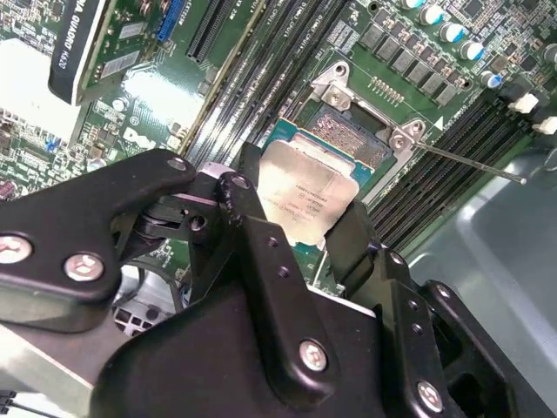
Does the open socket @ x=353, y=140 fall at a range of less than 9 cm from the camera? No.
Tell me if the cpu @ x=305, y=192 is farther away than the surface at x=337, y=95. No.
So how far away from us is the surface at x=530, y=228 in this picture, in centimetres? 18.1
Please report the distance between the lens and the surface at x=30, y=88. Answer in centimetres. 18.5
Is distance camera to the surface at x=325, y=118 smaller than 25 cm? Yes.
